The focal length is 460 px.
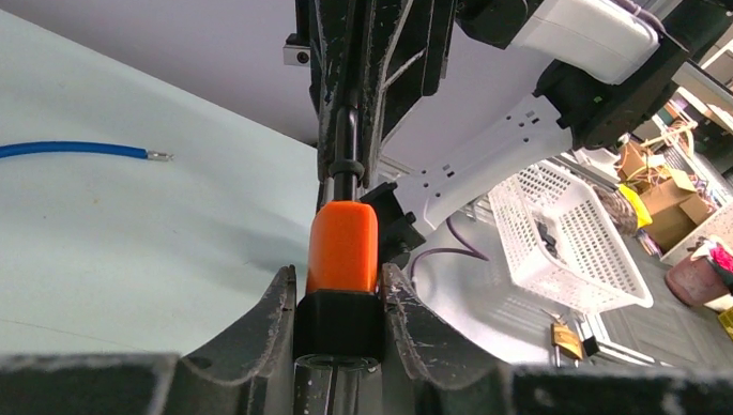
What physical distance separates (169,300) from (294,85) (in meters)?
0.430

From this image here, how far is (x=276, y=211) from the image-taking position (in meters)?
0.647

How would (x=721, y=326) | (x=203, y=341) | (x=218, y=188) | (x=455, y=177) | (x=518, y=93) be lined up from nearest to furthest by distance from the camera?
(x=203, y=341) < (x=455, y=177) < (x=218, y=188) < (x=518, y=93) < (x=721, y=326)

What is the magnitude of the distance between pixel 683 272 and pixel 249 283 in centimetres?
348.5

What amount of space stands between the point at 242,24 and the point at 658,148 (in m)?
4.373

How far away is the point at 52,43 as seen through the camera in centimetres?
63.7

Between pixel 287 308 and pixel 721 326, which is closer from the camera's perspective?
pixel 287 308

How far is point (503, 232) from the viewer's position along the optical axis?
0.887m

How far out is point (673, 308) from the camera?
302.7 cm

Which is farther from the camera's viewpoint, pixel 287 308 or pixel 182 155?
pixel 182 155

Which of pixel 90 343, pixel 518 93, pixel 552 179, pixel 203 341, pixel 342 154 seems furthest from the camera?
pixel 552 179

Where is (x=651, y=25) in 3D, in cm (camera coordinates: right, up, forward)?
(25.2, 16.2, 41.7)

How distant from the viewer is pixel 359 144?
0.158 metres

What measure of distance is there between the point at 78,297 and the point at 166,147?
0.252 m

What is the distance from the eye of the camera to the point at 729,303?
3.302m

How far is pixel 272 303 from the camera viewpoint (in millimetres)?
104

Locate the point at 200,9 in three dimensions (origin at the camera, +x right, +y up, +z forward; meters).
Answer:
(-0.250, 0.298, 0.684)

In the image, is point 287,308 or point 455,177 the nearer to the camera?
point 287,308

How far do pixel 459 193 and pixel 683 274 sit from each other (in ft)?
11.024

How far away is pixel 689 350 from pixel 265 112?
304.1 cm

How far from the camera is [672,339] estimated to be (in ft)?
8.985

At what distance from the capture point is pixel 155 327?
452 mm

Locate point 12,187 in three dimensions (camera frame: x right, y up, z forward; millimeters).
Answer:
(-374, 21, 469)
